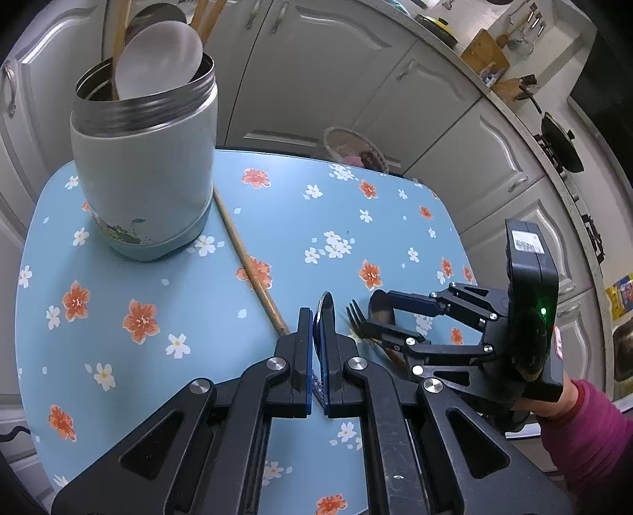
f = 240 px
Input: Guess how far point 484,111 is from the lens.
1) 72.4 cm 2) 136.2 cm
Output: 1
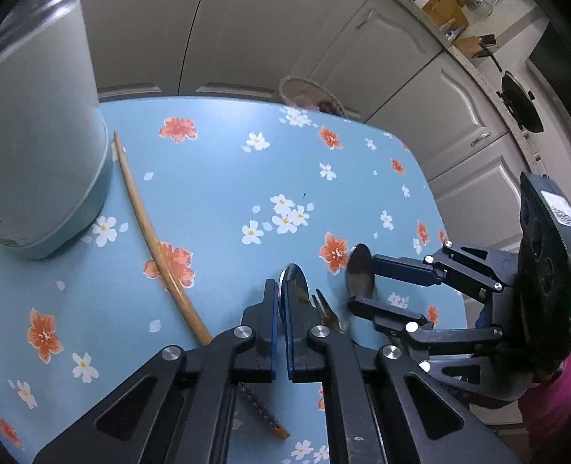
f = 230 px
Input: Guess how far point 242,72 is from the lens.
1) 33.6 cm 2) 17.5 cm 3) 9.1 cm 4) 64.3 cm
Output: 4
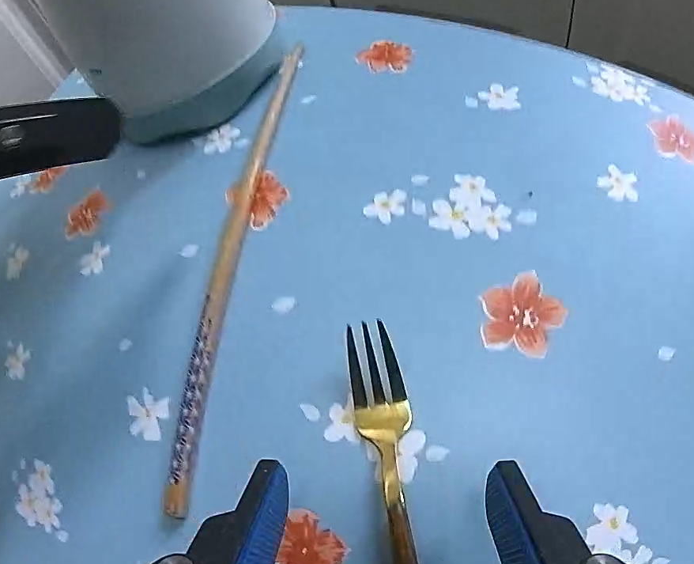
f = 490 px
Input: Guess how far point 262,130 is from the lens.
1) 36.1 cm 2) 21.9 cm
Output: 2
